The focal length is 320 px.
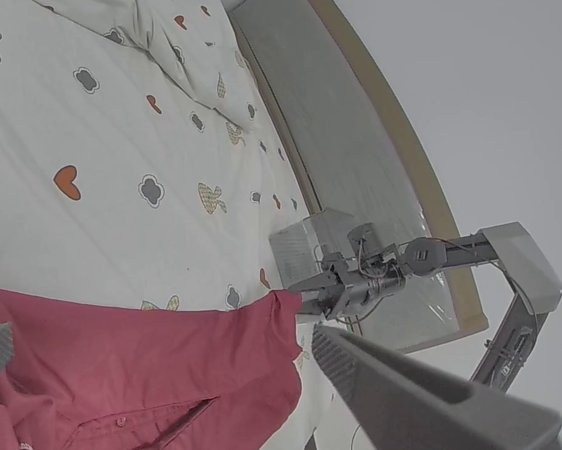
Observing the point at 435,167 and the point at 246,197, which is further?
the point at 435,167

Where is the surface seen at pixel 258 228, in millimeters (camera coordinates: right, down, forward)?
(-47, 9, 723)

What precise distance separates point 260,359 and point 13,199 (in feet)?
1.325

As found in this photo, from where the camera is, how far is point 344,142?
1119 mm

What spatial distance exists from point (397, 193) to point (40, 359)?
104.3 cm

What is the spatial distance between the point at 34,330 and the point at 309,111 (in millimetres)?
1113

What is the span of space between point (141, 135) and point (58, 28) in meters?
0.220

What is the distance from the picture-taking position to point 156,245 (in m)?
0.412

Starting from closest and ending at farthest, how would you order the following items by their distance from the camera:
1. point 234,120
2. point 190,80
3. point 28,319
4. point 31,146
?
point 28,319, point 31,146, point 190,80, point 234,120

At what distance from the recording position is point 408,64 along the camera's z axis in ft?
3.820

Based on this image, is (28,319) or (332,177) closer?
(28,319)

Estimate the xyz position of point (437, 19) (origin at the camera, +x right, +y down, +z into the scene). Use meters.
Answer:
(0.665, -0.738, 1.120)

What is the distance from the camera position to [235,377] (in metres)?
0.453

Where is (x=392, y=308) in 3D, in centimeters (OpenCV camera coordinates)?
(36.5, 26.8, 108.2)

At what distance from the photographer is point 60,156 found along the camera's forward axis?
0.992 ft

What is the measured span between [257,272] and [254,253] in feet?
0.123

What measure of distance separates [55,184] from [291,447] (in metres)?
0.612

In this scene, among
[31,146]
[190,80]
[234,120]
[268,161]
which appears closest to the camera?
[31,146]

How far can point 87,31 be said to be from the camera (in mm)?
403

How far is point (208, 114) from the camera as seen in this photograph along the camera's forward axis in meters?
0.699

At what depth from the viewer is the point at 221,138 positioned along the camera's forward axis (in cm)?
71.0

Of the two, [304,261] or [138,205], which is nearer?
[138,205]

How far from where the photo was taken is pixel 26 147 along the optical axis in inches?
10.29
